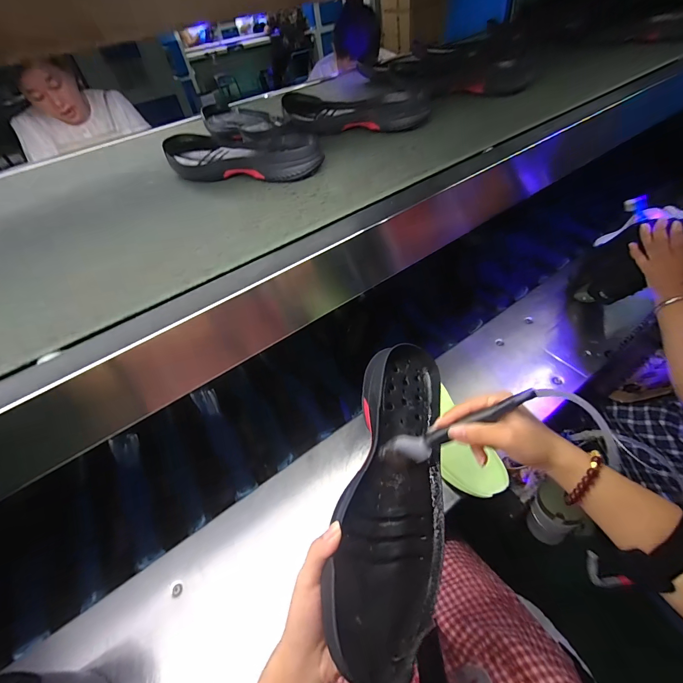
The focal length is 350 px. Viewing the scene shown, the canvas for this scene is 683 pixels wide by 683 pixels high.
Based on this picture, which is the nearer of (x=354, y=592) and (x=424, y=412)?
(x=354, y=592)

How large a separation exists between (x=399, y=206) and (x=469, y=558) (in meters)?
0.58

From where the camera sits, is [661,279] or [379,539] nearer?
[379,539]

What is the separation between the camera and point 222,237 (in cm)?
46.5

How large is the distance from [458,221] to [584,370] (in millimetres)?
481

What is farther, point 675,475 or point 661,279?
point 675,475

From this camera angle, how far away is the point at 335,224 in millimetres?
441

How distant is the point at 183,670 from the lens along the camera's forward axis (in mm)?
514

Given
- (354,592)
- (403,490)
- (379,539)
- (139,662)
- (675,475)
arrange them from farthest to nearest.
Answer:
1. (675,475)
2. (139,662)
3. (403,490)
4. (379,539)
5. (354,592)

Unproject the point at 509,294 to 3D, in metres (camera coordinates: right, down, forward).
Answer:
(0.485, -0.140, 0.978)

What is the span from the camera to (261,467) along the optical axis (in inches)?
32.36

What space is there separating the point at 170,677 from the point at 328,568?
413 mm

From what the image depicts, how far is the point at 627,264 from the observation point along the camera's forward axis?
66.8 cm

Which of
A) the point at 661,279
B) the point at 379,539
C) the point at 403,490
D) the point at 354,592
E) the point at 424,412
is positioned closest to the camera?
the point at 354,592

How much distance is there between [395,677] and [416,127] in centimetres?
77.3

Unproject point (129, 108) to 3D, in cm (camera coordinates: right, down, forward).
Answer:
(-81.5, -90.7, 131.3)

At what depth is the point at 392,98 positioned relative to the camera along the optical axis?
2.245ft

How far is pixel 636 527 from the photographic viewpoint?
0.995 ft

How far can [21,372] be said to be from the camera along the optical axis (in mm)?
344

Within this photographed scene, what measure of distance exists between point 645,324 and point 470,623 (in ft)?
2.49

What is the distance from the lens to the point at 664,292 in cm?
61.7

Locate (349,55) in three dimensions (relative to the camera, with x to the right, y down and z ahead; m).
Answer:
(0.033, -1.080, 1.247)

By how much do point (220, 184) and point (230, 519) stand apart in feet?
1.92
